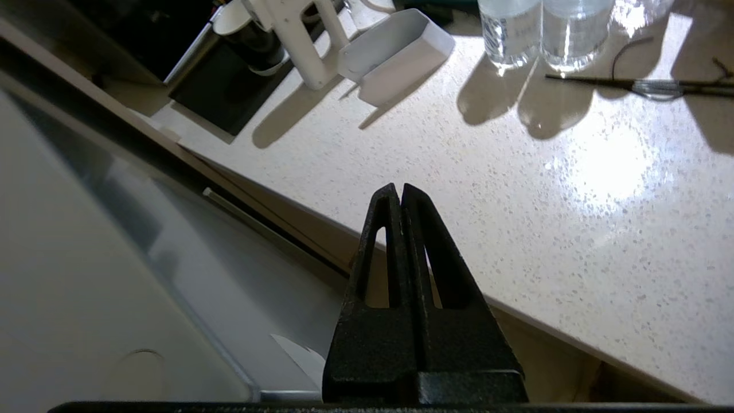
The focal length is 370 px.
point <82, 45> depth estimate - 29 inches
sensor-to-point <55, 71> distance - 19 inches
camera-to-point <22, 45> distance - 18 inches
